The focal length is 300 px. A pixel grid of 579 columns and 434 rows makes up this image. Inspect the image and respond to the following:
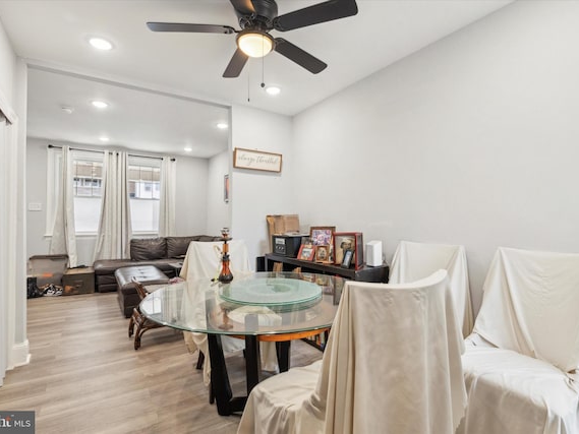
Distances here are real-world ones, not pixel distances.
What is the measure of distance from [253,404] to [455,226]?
1.82m

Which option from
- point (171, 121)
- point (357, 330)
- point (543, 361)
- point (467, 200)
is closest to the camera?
point (357, 330)

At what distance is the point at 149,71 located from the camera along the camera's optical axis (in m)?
2.82

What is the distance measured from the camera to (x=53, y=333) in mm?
3165

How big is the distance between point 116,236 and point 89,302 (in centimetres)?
159

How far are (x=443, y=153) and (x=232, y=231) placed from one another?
2303 millimetres

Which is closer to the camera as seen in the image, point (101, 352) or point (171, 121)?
point (101, 352)

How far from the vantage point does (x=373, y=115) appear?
2866 mm

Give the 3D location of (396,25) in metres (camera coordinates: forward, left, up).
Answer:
(2.15, -0.77, 1.37)

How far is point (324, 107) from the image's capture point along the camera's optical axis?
11.4ft

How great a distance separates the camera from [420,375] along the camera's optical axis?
890mm

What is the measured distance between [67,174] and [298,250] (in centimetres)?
477

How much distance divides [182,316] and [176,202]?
216 inches

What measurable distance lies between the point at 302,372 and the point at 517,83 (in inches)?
84.6

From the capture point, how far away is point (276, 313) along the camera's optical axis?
1513 millimetres

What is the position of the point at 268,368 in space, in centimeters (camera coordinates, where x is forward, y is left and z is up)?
(220, 16, -111)

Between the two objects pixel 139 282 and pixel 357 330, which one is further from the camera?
pixel 139 282

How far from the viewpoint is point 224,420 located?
5.96ft

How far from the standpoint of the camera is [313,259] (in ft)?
9.70

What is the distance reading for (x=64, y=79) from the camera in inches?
119

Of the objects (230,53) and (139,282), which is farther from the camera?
(139,282)

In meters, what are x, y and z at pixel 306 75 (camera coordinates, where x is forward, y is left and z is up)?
(2.87, -0.17, 1.36)

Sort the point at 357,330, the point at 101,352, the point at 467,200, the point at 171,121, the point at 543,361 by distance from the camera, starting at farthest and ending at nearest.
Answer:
the point at 171,121 > the point at 101,352 > the point at 467,200 > the point at 543,361 > the point at 357,330
